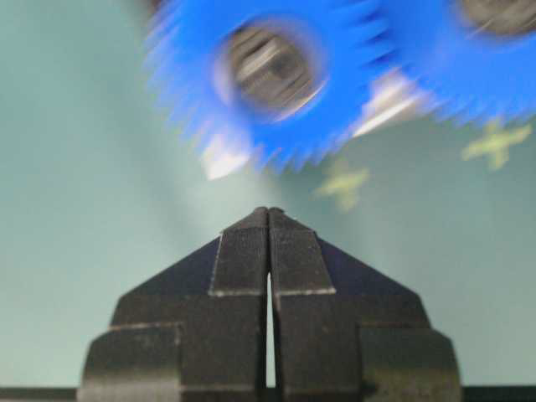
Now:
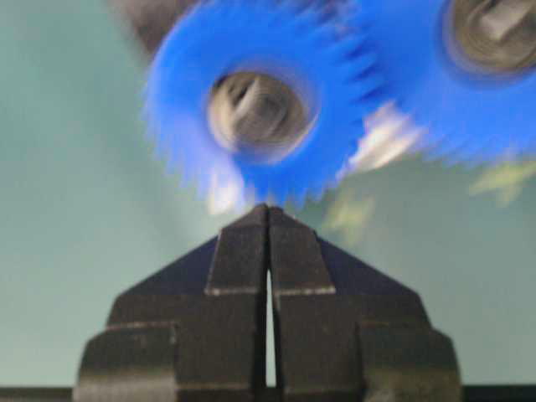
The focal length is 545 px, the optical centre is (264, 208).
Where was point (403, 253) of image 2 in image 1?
[397, 217]
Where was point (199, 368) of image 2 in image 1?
on the gripper
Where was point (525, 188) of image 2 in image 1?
[513, 153]
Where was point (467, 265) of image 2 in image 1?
[457, 229]
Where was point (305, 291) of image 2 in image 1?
on the gripper
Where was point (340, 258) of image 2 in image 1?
on the gripper
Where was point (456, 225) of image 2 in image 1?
[447, 190]
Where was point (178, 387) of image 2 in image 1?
on the gripper
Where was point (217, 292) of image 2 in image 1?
on the gripper
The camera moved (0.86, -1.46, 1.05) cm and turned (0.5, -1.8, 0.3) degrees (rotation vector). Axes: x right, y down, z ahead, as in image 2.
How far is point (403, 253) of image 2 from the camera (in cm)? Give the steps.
Same point in image 1: (397, 217)
Lens distortion: small
Without the rotation = (397, 217) rotated by (-0.5, 1.8, -0.3) degrees = (415, 221)
Shift in y = 221 - 253 = -32 px
Pixels from centre = 221 - 208 = 13 px
Depth = (focal length * move down - pixels from centre * move ahead) / shift = (545 * (-1.46) - 13 * 1.05) / (-32) = (-795.7 - 13.65) / (-32) = -809.35 / (-32) = 25.3 cm
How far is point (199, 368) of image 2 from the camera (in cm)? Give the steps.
Same point in image 1: it moves with the camera, so can't triangulate
Depth by eye ~ 7.8 cm
